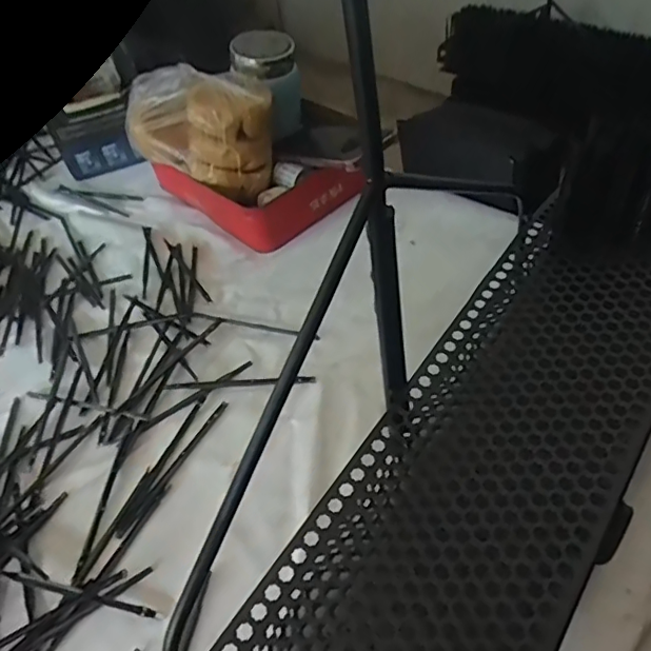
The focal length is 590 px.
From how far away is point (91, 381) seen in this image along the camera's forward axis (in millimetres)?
535

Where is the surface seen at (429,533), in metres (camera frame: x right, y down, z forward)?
(0.059, 0.118, 0.333)

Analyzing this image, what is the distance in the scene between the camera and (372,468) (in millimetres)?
363

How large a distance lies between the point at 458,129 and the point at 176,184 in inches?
13.11

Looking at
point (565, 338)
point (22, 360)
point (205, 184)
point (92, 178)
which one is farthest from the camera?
point (92, 178)

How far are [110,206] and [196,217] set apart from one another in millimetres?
126

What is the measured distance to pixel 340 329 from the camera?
1.788ft

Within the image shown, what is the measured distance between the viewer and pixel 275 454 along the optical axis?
1.557 ft

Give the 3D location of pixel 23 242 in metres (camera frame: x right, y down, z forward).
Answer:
(-0.365, -0.100, 0.712)

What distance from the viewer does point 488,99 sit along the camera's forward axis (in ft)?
3.461

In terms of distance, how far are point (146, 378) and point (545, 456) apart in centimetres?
34.4

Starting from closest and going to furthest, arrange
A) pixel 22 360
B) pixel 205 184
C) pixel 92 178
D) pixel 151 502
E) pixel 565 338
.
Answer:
pixel 565 338 < pixel 151 502 < pixel 22 360 < pixel 205 184 < pixel 92 178

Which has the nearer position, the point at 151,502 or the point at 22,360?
the point at 151,502

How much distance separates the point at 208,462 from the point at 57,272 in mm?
334

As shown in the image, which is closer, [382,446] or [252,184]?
[382,446]

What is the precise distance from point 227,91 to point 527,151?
0.312 metres

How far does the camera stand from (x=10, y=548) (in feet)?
1.430

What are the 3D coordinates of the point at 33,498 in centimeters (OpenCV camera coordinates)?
(-23.2, 13.8, 46.8)

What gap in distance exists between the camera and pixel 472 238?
0.568m

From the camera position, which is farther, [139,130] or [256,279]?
[139,130]

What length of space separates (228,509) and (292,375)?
0.230 ft

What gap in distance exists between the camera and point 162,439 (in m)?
0.493

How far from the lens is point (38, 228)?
73.5 cm
